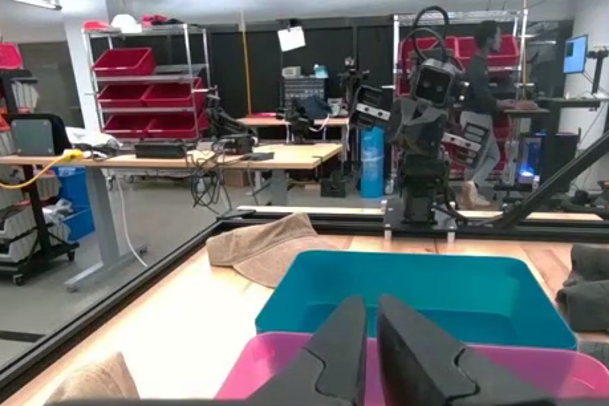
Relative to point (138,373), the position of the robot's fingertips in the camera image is higher.
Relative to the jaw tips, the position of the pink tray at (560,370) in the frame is lower.
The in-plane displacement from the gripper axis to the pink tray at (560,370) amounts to 0.15m to the right and 0.13m down.
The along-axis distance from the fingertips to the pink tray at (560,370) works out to 0.16m.
